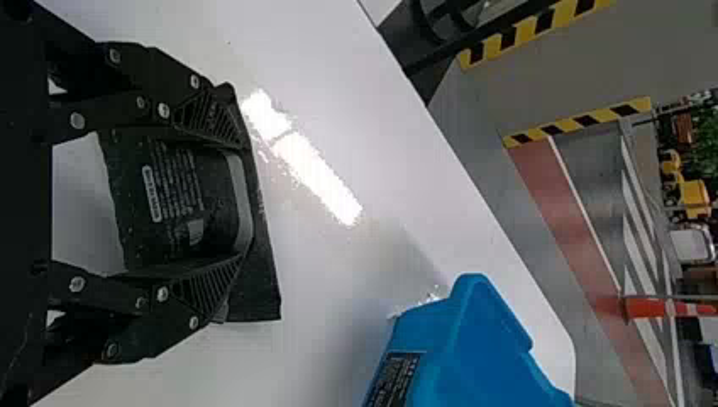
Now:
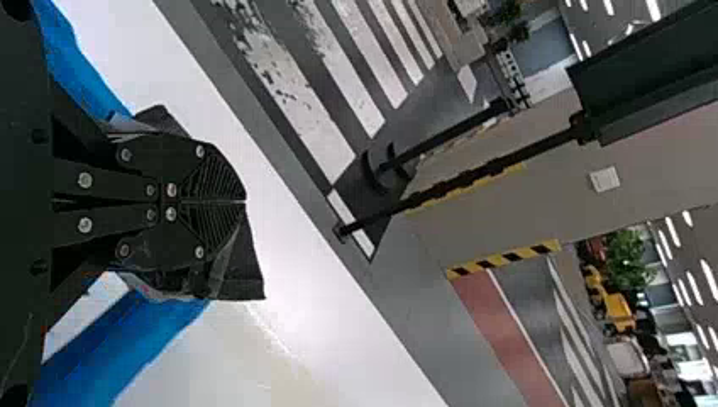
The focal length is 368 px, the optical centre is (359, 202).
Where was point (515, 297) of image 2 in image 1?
[581, 180]
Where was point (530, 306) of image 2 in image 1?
[596, 189]
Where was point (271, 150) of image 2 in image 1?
out of view
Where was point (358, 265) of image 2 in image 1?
hidden
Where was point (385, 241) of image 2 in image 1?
[438, 99]
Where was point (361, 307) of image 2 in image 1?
[393, 75]
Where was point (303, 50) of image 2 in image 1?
out of view
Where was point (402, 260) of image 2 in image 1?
[456, 122]
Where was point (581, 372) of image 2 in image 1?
[638, 255]
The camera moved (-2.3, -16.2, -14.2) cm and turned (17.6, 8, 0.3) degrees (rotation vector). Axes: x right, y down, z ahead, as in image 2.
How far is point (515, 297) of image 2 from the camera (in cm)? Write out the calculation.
In image 1: (581, 180)
Lens distortion: small
Corrected for the turn = (581, 180) rotated by (-17.6, -8, -0.3) degrees = (521, 292)
Disparity in x = 521 − 515 = 6 px, too small to triangulate
Estimated depth ≈ 415.3 cm
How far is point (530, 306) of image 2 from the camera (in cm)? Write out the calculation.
In image 1: (596, 189)
Lens distortion: small
Corrected for the turn = (596, 189) rotated by (-17.6, -8, -0.3) degrees = (536, 300)
Disparity in x = 536 − 530 = 6 px, too small to triangulate
Estimated depth ≈ 458.6 cm
